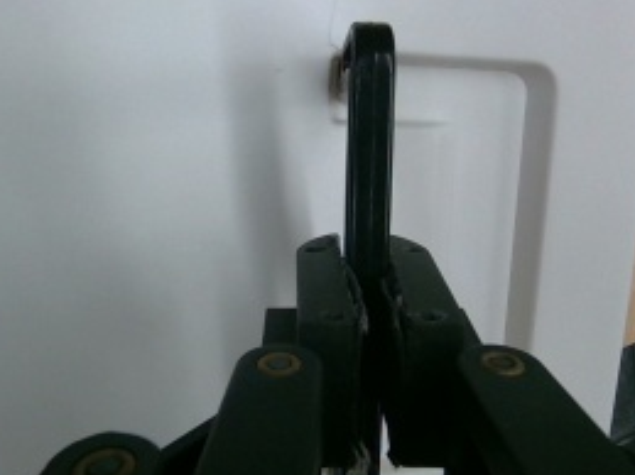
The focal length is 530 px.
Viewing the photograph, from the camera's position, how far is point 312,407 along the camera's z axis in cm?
6.4

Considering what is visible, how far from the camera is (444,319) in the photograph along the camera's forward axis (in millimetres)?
78

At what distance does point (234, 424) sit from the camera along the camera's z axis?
0.198 ft

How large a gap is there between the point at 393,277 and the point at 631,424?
1.493m

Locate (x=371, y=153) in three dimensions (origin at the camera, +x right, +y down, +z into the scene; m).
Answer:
(0.009, -0.015, 0.092)

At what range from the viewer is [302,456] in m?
0.056

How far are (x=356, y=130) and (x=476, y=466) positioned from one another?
5.6cm

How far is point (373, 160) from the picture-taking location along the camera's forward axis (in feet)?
0.304

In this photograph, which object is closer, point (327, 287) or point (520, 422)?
point (520, 422)

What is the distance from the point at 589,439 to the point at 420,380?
2.5 cm

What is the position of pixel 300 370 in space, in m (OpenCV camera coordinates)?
(-0.002, 0.018, 0.070)

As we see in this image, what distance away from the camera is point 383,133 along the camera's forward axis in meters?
0.092

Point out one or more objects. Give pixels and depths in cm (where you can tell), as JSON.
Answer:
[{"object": "thin handle", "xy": [366, 143], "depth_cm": 9.2}, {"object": "lid", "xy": [140, 204]}]

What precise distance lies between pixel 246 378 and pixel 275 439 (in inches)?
0.49

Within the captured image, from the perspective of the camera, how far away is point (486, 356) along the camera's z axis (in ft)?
0.243

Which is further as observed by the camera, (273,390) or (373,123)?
(373,123)

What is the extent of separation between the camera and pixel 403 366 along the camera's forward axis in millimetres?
78
